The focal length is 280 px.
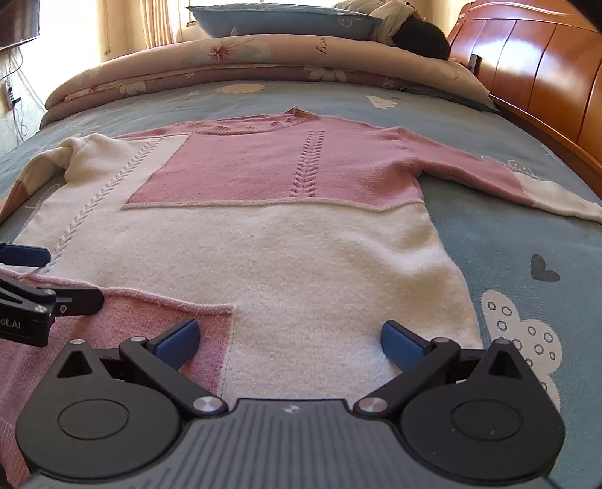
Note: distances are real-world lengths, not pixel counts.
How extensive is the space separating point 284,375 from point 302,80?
930mm

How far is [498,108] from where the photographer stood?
70.9 centimetres

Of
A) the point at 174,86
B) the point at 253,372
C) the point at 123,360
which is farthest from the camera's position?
the point at 174,86

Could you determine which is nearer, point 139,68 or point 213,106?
point 213,106

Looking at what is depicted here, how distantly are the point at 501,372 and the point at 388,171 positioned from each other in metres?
0.229

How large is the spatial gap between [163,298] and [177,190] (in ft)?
0.448

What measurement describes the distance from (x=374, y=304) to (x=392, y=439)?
0.380 ft

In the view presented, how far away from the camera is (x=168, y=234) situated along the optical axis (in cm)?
20.3

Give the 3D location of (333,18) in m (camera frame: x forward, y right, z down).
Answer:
(0.712, 0.148, -0.842)

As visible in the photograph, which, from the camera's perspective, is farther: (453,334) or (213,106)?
(213,106)

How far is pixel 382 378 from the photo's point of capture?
12.5 cm

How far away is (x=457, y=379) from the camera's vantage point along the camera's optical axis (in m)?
0.079

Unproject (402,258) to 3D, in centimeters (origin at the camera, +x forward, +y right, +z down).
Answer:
(18.1, 7.6, 0.1)

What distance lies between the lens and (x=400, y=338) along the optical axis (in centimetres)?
10.9

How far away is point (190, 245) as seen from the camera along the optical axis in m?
0.195

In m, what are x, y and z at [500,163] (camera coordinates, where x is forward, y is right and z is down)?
(0.356, 0.354, -0.160)

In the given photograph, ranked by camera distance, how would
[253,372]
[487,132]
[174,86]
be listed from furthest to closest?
[174,86]
[487,132]
[253,372]

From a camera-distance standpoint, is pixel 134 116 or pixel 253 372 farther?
pixel 134 116

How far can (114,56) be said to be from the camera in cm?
169.1

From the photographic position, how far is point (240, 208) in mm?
226

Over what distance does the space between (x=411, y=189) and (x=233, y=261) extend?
0.175 meters

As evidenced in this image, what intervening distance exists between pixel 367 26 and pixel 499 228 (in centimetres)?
95.5

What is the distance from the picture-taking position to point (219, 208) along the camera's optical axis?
0.227 m
